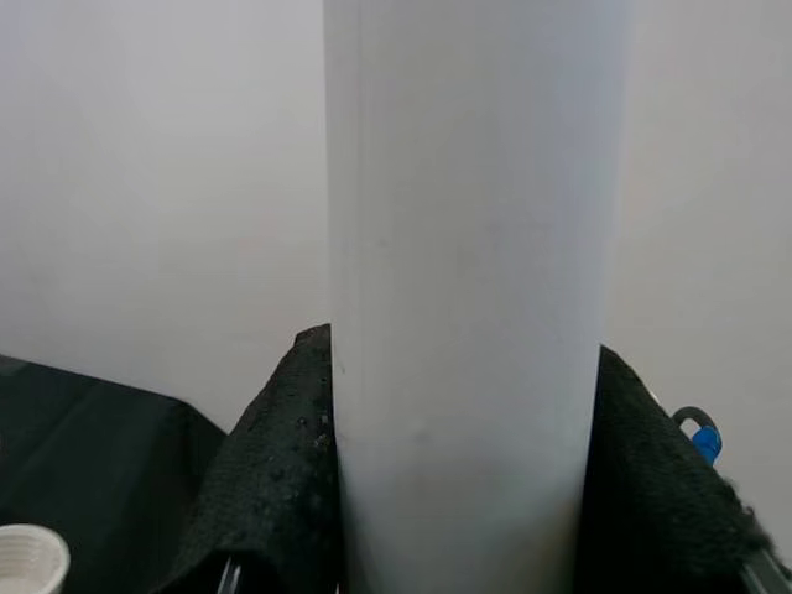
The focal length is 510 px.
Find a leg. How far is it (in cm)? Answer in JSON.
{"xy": [470, 311], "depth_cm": 5.5}
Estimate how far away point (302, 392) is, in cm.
6.9
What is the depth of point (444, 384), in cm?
5.6
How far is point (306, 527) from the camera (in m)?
0.057
